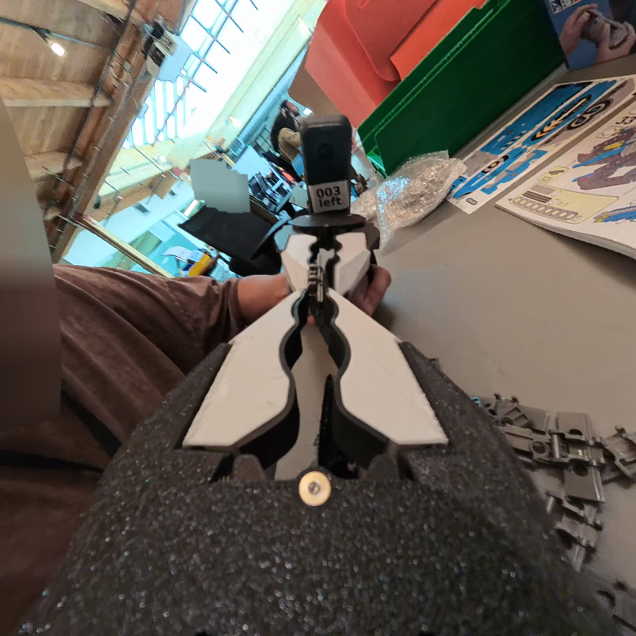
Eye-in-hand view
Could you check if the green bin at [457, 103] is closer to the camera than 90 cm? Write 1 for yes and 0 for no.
1
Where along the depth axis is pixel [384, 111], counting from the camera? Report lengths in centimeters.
52.1 cm
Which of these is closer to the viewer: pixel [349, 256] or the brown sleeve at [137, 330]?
pixel [349, 256]
